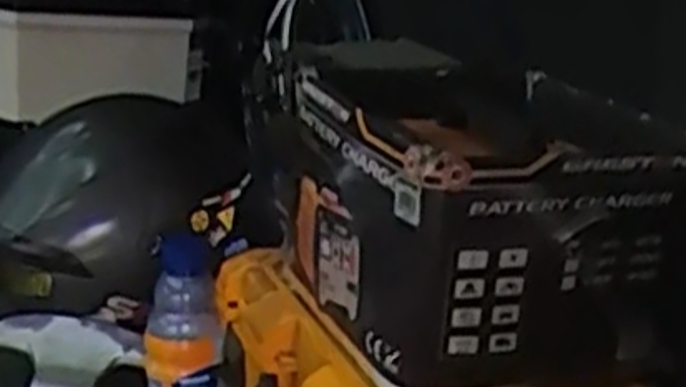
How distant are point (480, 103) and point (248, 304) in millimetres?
308

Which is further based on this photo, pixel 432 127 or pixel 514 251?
pixel 432 127

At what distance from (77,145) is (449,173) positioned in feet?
1.67

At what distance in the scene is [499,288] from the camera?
2.787ft

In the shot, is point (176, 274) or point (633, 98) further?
point (633, 98)

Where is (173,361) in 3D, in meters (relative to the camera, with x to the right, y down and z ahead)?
(-0.141, 0.139, 0.922)

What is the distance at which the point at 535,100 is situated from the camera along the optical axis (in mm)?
1121

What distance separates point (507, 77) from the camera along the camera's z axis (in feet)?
3.66

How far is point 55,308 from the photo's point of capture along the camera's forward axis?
3.656ft

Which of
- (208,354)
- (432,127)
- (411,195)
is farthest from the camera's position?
(432,127)

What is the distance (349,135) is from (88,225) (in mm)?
352

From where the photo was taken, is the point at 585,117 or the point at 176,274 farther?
the point at 585,117

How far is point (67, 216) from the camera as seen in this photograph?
1.14 meters

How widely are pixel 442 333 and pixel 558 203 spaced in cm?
13.4

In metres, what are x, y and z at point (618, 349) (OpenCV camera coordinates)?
(0.229, 0.130, 0.909)

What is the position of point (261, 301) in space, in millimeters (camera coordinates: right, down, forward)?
(-81, 107, 1101)

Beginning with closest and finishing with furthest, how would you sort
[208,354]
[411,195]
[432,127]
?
[411,195] → [208,354] → [432,127]

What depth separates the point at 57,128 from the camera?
3.887ft

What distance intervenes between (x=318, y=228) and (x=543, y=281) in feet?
0.73

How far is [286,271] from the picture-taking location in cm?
113.1

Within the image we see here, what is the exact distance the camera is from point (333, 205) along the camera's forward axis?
974 mm

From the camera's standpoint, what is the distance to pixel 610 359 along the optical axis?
91.3 centimetres

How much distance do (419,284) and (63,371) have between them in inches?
16.34
